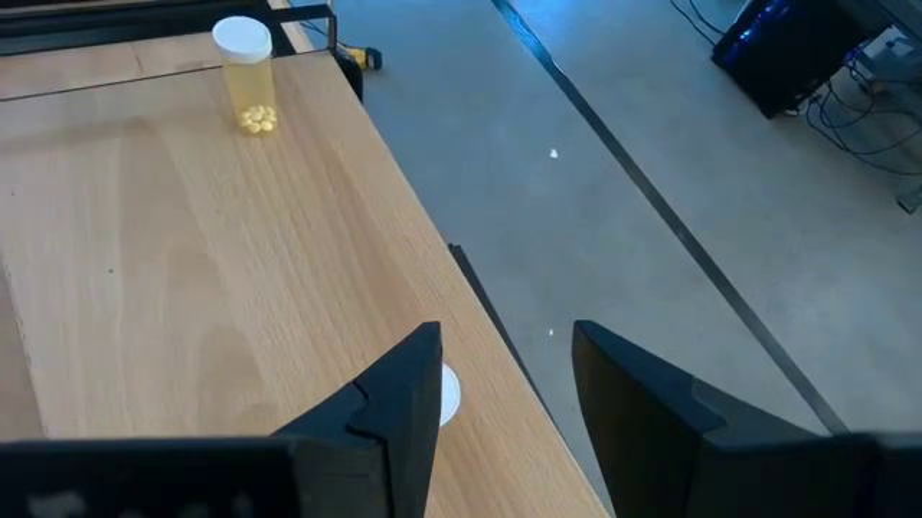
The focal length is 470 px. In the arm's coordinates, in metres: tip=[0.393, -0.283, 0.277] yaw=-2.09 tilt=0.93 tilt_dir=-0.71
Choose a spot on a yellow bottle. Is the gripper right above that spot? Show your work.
Yellow bottle: at (247, 75)
Spot straight below the gripper: (421, 443)
Gap right in the image: about -0.111 m
Gap up in the image: about 0.166 m
Image right, in the arm's axes = (cos(yaw), sin(yaw)) = (cos(-2.09), sin(-2.09)) = (-0.496, -0.868)
Image up, in the arm's axes = (-sin(yaw), cos(yaw)) = (0.868, -0.496)
Move = gap right * image right + gap up * image up = -0.111 * (-0.496, -0.868) + 0.166 * (0.868, -0.496) = (0.199, 0.014) m
Goal = tip + move = (0.393, -0.283) + (0.199, 0.014) = (0.592, -0.269) m
Length of the move = sqrt(0.199^2 + 0.014^2) = 0.199 m
Lined up (within 0.02 m)? 0.199 >= 0.02, so no
